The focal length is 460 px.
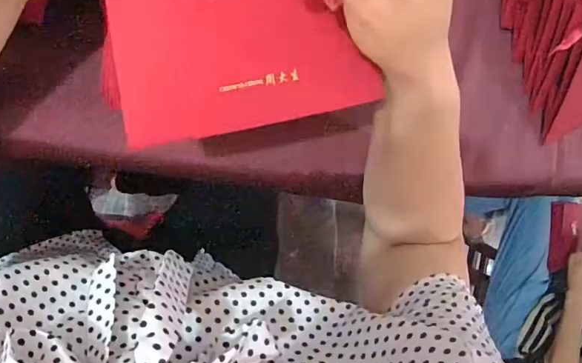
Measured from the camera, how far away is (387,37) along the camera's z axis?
0.653ft

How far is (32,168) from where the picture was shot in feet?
1.51

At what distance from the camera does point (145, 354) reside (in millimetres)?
194

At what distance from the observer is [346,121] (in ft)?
1.17

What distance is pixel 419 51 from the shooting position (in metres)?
0.21

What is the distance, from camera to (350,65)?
0.779 feet

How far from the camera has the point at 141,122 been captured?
20.8 centimetres

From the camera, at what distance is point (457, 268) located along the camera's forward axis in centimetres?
35.2
